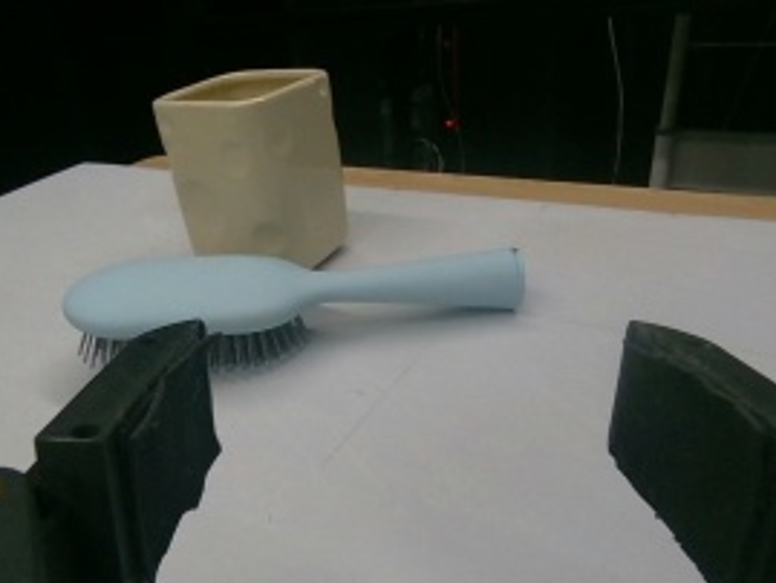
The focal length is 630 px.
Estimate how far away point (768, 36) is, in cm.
136.8
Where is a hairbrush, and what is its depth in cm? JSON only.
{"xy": [243, 292], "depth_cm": 28.8}
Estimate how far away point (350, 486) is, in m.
0.23
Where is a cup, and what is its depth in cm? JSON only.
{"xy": [246, 122], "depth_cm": 31.5}
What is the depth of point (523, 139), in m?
1.76
